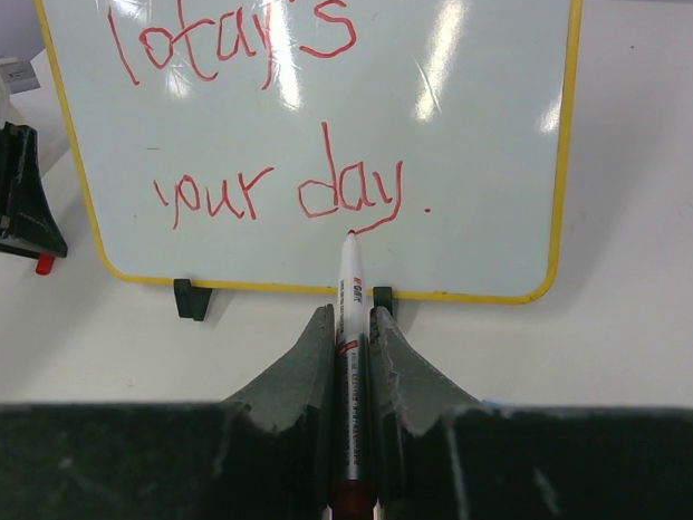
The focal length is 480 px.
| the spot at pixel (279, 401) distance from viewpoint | 8 cm |
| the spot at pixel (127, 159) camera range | 36 cm |
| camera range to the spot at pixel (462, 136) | 28 cm |
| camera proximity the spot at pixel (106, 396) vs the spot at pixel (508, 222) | the spot at pixel (508, 222) |
